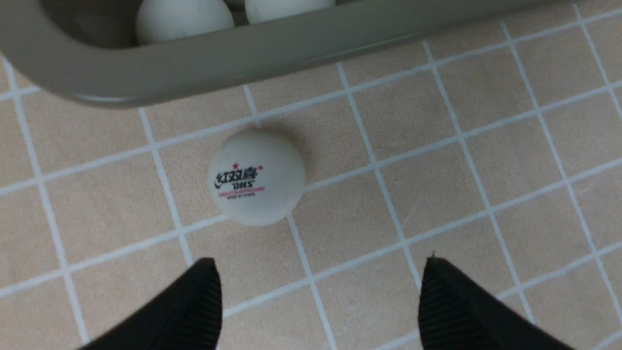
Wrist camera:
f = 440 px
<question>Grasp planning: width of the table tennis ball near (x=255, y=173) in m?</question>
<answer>0.037 metres.</answer>
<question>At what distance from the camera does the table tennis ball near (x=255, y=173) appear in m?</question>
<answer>0.165 metres.</answer>
